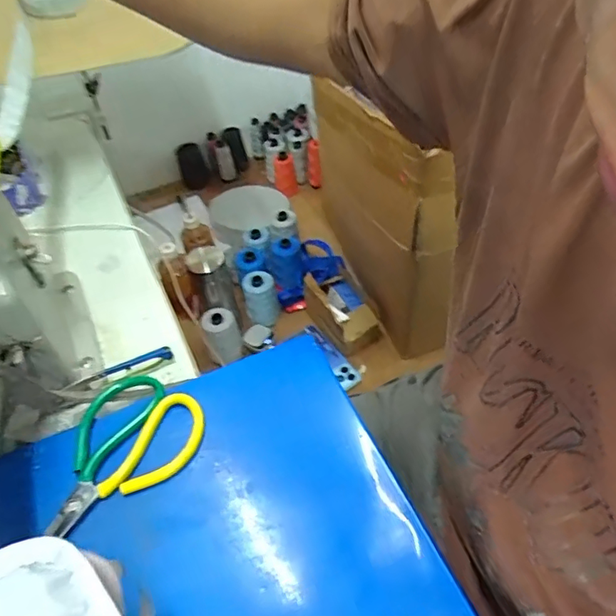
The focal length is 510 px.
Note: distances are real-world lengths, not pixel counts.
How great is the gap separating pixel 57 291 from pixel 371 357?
599mm

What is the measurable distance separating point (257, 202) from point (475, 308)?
3.263 feet

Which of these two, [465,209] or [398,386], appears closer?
[465,209]

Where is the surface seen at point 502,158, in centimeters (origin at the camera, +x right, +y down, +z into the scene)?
(12.0, -9.2, 31.2)

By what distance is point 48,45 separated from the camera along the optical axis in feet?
1.955

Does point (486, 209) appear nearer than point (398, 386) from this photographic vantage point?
Yes

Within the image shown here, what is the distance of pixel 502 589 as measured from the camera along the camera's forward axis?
391mm

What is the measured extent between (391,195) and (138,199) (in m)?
0.785

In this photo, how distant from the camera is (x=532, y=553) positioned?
32.9cm

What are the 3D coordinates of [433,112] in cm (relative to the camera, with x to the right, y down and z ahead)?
(9.1, -14.2, 36.7)

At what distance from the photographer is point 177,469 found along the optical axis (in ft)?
1.429

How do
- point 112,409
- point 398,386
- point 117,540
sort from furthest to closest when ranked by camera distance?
point 398,386, point 112,409, point 117,540

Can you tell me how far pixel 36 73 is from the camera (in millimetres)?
630

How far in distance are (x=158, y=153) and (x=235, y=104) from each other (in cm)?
22.9

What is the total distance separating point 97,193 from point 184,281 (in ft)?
1.012

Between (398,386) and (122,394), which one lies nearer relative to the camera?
(122,394)

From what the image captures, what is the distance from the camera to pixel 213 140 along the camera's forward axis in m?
1.344

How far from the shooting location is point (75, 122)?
0.900 m

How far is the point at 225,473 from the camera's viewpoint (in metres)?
0.435

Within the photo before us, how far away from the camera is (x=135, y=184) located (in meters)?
1.325

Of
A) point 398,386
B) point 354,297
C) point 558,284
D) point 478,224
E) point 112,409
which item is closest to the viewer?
point 558,284

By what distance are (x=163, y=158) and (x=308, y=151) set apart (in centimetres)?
37.6

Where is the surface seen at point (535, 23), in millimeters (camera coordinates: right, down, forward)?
(118, -148, 263)
